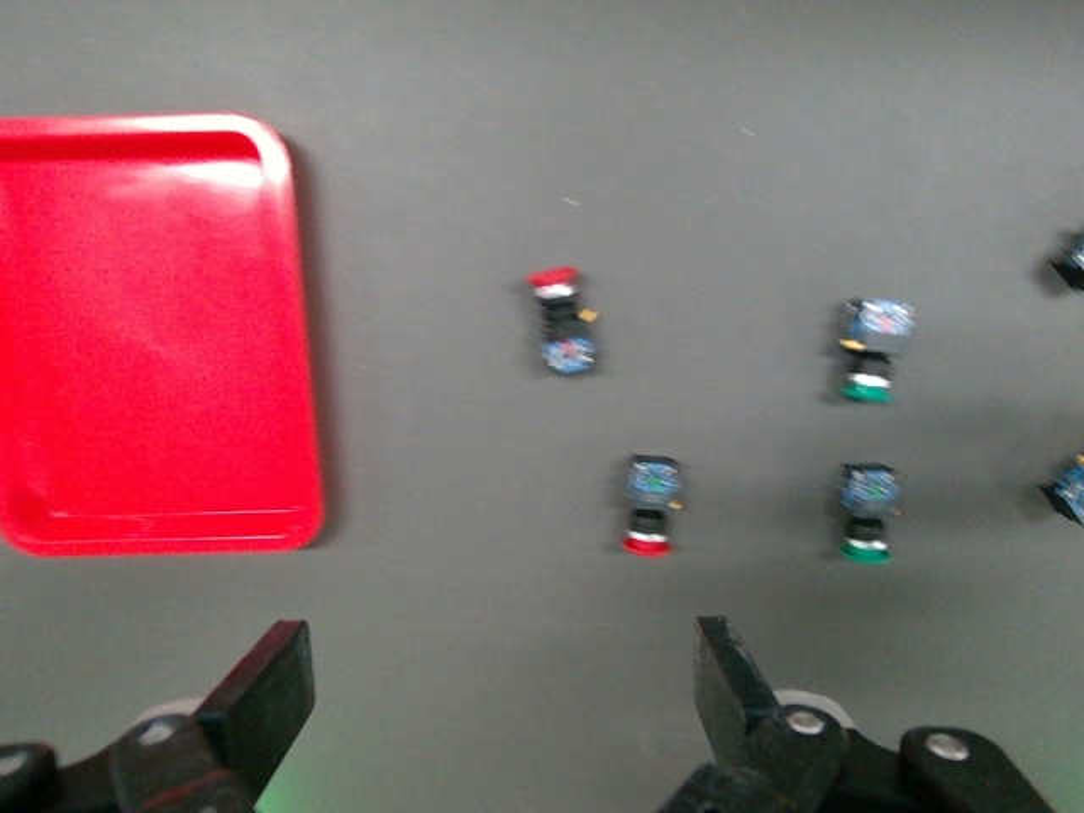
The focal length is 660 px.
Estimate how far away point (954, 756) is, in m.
0.094
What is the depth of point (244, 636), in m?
0.575
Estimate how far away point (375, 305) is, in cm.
52.1
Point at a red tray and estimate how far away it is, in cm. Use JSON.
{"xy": [154, 337], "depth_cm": 52.6}
